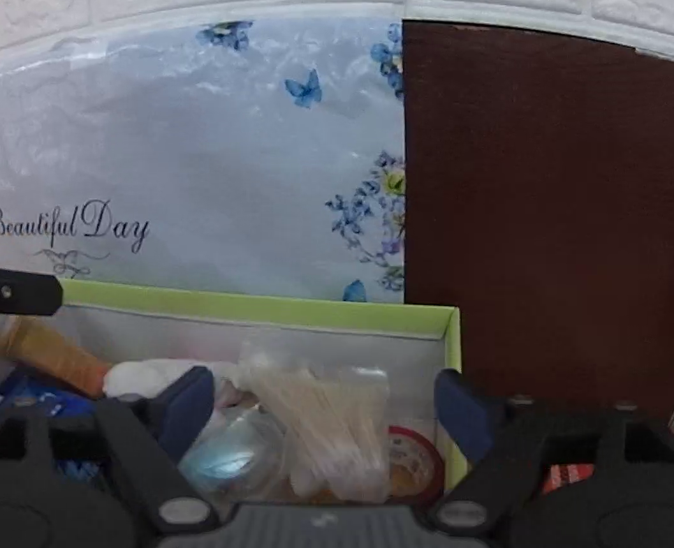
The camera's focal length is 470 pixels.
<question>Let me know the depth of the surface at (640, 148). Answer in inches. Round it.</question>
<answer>About 8 inches.</answer>
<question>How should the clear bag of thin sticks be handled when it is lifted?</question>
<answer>Gently, keeping the bag upright.</answer>
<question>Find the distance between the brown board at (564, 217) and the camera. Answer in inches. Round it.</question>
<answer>About 9 inches.</answer>
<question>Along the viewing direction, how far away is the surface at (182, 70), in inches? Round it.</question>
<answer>About 9 inches.</answer>
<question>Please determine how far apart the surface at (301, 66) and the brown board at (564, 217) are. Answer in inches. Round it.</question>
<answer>About 6 inches.</answer>
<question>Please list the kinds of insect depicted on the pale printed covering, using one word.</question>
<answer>Butterflies</answer>
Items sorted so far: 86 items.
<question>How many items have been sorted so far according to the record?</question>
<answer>According to the record, 86 items have been sorted so far.</answer>
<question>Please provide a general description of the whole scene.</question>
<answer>An open box with a yellow-green rim holds assorted small items, including a clear bag of thin sticks. Behind it are a pale covering printed with blue flowers and butterflies and a plain dark brown surface. Dark gripper parts are visible in the foreground.</answer>
